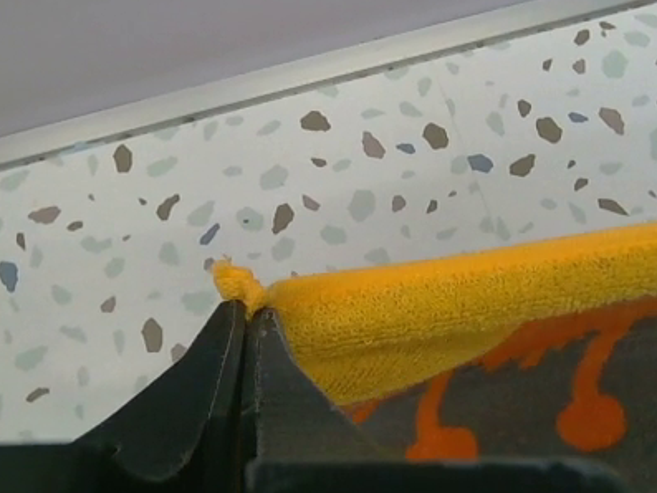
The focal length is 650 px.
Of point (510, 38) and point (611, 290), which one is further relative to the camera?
point (510, 38)

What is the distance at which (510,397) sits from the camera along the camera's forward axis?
360mm

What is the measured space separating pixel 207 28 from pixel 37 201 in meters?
0.157

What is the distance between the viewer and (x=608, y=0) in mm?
443

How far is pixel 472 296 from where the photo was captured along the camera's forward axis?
0.159 meters

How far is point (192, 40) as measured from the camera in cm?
39.8

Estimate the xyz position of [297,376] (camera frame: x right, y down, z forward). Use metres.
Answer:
(-0.005, 0.020, 0.101)

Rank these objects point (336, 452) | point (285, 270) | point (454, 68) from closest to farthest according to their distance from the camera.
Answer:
1. point (336, 452)
2. point (285, 270)
3. point (454, 68)

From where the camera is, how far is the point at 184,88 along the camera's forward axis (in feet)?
1.412

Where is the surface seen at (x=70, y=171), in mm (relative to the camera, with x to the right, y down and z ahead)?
(-171, -50, 413)

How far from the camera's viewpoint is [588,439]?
355 mm

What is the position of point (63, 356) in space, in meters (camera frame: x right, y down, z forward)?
(-0.158, 0.066, 0.378)

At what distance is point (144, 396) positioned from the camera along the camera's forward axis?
0.304ft

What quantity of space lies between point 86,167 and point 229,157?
9.5 centimetres

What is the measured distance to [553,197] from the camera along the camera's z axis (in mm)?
402

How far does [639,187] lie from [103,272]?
0.333 meters

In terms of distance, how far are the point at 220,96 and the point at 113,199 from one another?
9.9 centimetres

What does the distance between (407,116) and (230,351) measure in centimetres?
33.2

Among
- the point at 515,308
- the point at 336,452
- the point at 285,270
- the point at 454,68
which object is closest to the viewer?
the point at 336,452

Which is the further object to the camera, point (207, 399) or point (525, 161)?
point (525, 161)

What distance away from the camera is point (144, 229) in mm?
401

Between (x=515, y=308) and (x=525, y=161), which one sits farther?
(x=525, y=161)
